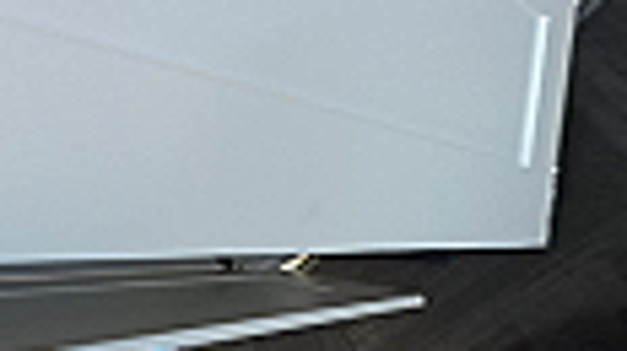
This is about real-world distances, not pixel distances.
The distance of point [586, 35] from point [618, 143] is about 180 millimeters.
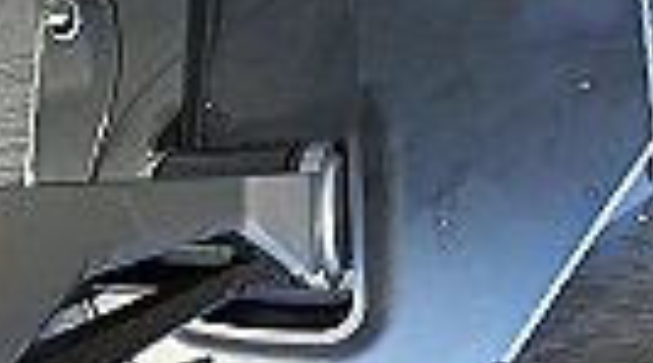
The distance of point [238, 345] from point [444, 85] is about 311 millimeters.
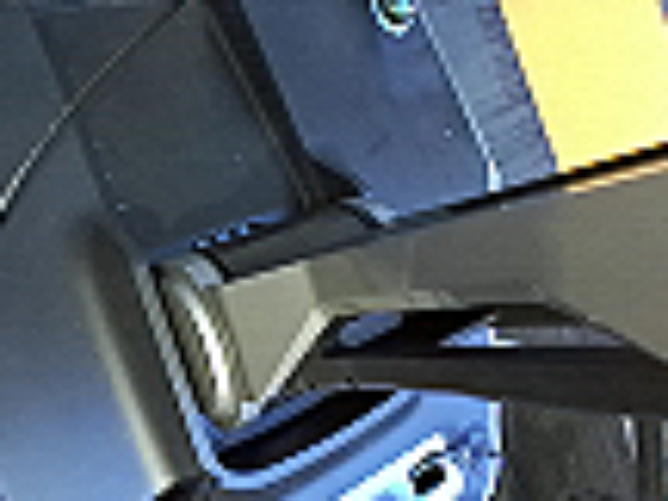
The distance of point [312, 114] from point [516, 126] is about 756 millimeters.
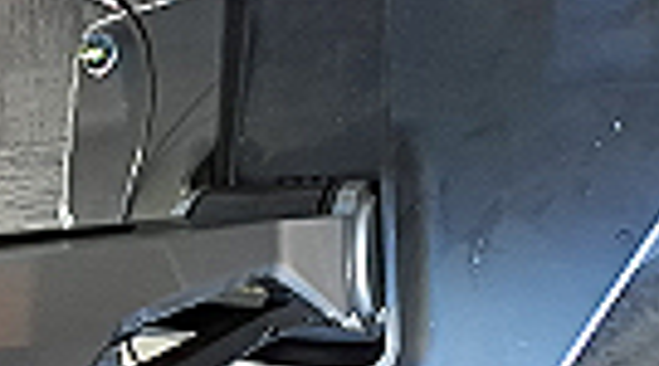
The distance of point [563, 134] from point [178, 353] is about 339 millimeters.
